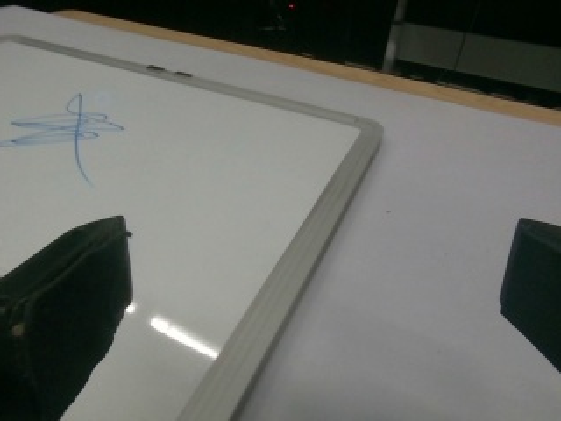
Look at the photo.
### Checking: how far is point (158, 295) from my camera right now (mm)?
177 millimeters.

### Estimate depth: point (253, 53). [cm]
49.6 centimeters.

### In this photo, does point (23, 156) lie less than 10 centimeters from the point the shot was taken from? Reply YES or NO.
NO.

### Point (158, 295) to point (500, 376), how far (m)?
0.153 meters.

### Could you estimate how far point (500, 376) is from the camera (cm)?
15.9 centimeters.

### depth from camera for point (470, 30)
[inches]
57.1 inches.

